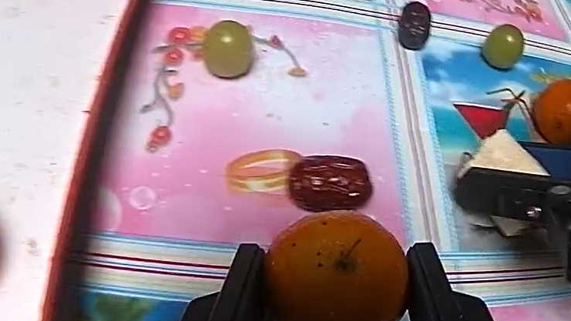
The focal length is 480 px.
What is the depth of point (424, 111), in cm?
22.9
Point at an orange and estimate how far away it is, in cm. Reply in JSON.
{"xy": [334, 270], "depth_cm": 10.1}
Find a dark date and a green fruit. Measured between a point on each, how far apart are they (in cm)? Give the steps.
Dark date: pixel (321, 180), depth ≈ 17.3 cm
Green fruit: pixel (227, 41), depth ≈ 19.7 cm
Offset in the image plane ≈ 7.0 cm
Depth offset = 19.7 − 17.3 = 2.4 cm
Distance = √(offset in the image plane² + depth offset²) = √(7.0² + 2.4²) = 7.4 cm
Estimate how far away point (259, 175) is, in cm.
18.8
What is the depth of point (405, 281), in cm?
10.9
